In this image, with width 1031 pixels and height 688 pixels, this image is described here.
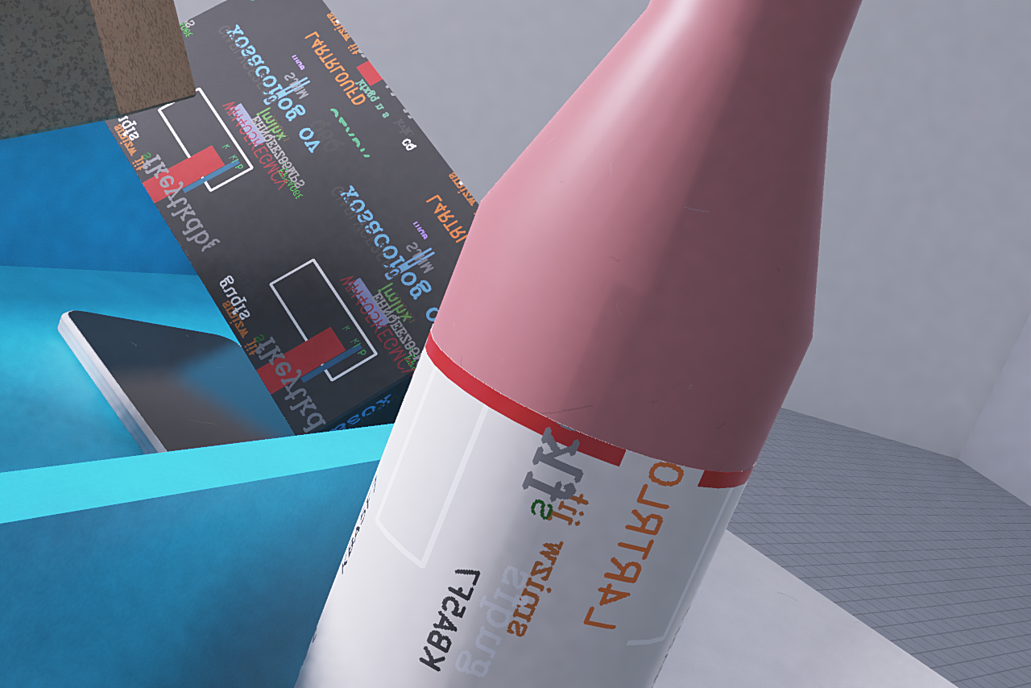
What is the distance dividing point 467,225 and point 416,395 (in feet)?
0.68

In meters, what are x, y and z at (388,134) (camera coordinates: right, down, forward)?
(-0.044, -0.072, 0.425)

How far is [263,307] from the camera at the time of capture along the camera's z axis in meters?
0.40

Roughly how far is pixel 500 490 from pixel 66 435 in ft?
0.80

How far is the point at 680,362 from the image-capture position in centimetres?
18.1

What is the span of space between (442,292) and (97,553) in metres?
0.21

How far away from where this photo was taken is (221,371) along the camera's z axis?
18.60 inches

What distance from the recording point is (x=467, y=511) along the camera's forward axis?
19.0cm

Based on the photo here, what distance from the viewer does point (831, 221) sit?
14.021 feet

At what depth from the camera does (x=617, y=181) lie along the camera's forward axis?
0.18 m

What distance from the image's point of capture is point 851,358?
4510mm

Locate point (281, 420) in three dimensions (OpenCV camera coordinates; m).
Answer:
(-0.085, 0.028, 0.447)

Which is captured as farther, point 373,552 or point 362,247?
point 362,247

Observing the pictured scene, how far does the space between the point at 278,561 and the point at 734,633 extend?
9.86 inches

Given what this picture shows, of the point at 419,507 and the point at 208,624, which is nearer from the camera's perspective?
the point at 419,507

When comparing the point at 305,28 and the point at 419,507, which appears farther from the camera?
the point at 305,28

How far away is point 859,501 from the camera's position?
357.0 centimetres

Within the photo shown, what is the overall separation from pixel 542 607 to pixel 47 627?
78 mm

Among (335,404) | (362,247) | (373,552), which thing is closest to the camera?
(373,552)

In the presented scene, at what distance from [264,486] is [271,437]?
20.4 centimetres

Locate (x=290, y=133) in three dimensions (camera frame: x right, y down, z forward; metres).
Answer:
(-0.078, -0.073, 0.428)

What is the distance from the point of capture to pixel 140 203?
56.9 centimetres

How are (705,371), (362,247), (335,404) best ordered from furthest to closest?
(362,247)
(335,404)
(705,371)
